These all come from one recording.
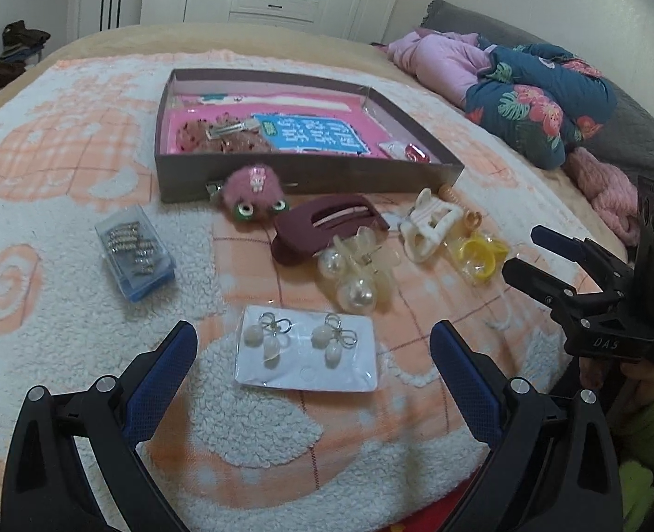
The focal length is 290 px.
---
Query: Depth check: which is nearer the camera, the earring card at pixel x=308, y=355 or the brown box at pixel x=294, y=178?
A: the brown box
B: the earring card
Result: B
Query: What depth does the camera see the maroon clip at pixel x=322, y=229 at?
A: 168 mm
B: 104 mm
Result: A
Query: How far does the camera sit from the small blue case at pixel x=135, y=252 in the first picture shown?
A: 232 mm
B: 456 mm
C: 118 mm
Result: C
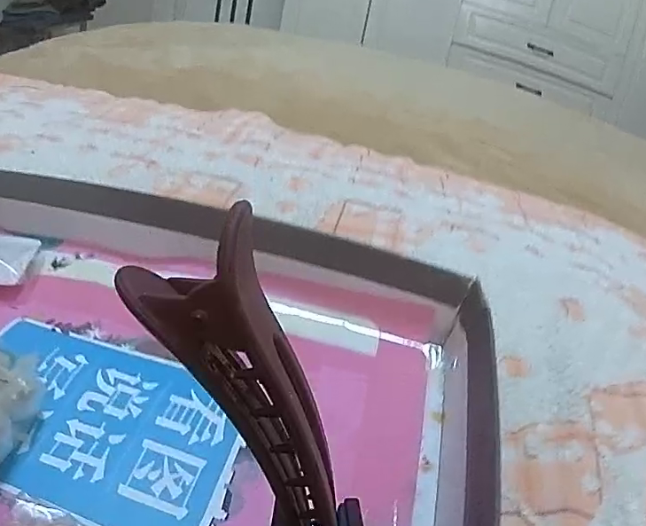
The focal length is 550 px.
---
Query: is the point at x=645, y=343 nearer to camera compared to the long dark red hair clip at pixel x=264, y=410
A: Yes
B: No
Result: B
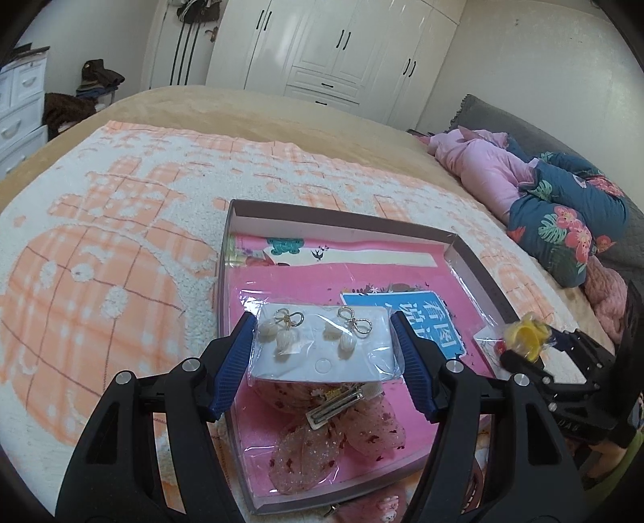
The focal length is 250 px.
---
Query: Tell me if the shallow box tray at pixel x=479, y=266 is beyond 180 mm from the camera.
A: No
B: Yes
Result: B
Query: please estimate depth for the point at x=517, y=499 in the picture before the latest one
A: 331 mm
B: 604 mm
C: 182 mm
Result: C
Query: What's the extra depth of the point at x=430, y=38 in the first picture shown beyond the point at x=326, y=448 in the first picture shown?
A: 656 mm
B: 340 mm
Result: A
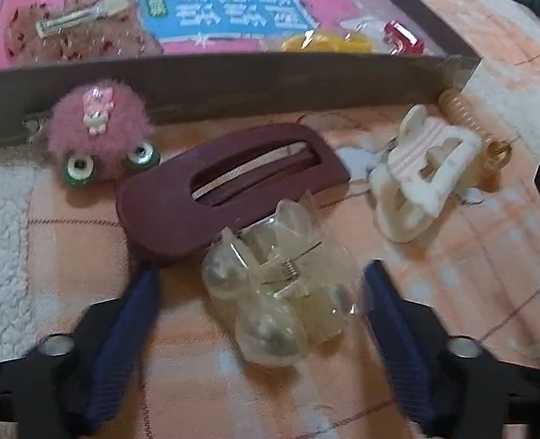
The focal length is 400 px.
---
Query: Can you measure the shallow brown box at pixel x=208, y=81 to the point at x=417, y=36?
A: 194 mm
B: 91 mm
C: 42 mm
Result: A
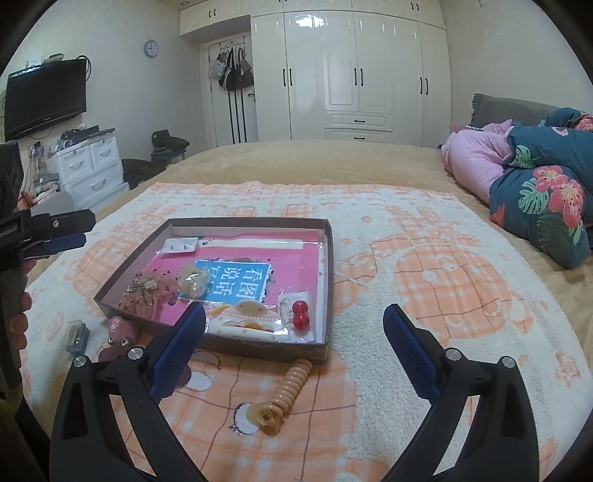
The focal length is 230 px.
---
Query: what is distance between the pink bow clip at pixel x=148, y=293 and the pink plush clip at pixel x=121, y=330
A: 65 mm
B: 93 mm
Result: A
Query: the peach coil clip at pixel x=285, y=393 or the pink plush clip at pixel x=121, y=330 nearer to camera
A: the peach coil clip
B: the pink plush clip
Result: A
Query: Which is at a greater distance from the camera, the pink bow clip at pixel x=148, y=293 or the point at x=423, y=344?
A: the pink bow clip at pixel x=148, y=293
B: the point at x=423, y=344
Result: A
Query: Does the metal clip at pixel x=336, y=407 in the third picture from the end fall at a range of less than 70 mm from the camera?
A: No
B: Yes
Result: A
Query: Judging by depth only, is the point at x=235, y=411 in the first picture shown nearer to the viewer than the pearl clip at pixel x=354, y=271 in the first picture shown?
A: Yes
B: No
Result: A
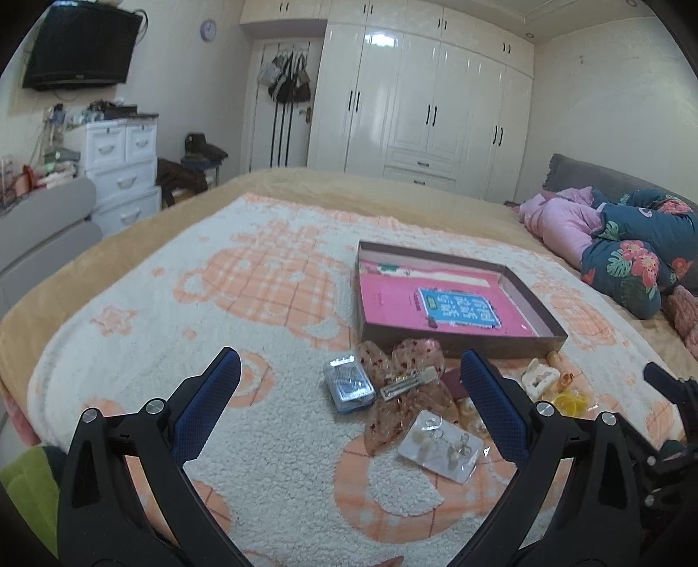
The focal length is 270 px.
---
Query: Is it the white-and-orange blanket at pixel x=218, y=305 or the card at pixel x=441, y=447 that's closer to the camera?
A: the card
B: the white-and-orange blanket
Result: A
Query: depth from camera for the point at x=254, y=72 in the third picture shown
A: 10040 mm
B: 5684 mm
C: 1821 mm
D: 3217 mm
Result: C
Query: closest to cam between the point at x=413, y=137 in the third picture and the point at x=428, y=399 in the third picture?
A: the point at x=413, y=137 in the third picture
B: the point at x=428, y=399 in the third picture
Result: B
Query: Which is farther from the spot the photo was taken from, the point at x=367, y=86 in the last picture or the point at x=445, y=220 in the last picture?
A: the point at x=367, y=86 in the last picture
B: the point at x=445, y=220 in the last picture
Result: A
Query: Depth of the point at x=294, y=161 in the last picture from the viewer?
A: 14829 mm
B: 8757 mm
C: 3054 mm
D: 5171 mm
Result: C
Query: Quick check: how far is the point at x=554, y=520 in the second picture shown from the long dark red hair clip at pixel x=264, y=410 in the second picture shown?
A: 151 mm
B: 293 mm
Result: A
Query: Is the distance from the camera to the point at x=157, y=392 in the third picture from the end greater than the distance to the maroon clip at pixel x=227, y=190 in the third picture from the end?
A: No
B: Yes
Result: A
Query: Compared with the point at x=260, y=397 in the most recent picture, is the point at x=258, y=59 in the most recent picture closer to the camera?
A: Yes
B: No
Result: B
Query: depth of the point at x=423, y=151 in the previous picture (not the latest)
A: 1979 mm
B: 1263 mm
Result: B
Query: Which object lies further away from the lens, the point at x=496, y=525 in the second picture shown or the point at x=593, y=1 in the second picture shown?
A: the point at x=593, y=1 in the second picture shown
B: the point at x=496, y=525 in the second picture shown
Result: A
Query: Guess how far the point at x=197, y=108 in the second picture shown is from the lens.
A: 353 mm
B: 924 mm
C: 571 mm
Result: C
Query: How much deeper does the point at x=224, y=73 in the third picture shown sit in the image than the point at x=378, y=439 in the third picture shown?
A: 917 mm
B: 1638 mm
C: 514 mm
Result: B
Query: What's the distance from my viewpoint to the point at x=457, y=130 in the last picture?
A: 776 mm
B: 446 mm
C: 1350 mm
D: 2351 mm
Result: D
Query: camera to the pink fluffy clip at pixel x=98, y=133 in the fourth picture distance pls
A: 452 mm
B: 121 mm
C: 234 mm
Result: B
